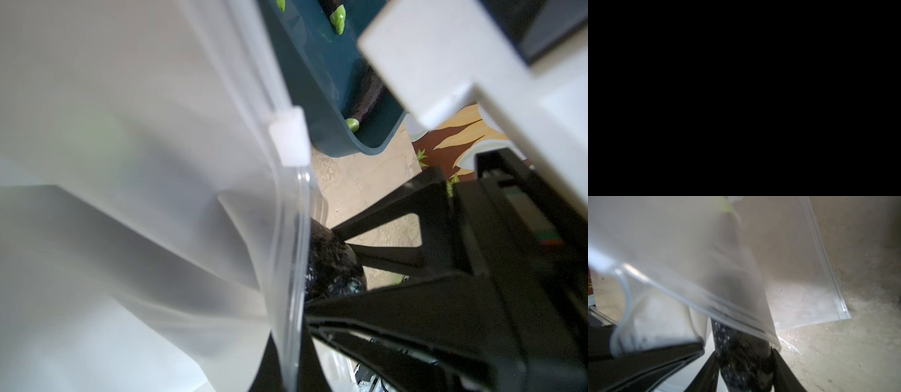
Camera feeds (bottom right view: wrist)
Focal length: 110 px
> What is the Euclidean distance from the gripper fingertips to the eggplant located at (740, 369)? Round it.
2 cm.
